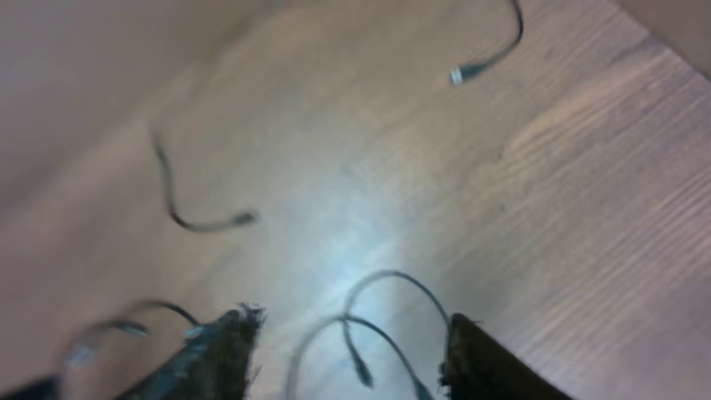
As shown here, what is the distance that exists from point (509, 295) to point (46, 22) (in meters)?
0.577

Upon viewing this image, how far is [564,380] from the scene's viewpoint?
15.40 inches

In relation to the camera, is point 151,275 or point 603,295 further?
point 151,275

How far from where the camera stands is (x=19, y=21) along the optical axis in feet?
1.157

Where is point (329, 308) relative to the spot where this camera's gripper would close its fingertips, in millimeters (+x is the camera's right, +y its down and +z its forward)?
(-27, 97, 338)

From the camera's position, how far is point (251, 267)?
453 millimetres

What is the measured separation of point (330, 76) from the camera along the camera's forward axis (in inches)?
19.43

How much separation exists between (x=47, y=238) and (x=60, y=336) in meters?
0.134

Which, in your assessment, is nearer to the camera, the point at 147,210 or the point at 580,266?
the point at 580,266

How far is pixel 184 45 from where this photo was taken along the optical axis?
48.9cm

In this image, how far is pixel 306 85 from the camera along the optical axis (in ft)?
1.623

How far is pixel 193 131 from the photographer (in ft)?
1.638

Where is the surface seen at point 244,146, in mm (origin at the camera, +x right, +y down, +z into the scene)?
(-145, -70, 487)

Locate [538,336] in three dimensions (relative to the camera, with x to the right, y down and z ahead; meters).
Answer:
(0.209, 0.155, 0.403)

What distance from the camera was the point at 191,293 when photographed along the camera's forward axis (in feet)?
1.491

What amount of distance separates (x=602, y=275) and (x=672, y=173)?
149mm

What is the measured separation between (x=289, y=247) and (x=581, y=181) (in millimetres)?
365

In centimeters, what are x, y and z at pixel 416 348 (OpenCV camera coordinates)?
(7.4, 17.3, 41.4)

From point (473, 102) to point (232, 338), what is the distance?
0.455 metres

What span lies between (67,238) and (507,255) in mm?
576

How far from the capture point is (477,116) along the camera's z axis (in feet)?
1.511

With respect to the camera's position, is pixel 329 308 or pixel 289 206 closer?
pixel 329 308

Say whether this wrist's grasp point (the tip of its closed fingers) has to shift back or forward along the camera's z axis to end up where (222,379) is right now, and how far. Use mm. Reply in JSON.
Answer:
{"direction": "back", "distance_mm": 21}

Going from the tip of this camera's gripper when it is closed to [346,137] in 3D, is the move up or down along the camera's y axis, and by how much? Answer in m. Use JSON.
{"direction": "up", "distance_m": 0.115}

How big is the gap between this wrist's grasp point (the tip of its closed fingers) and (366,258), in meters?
0.348
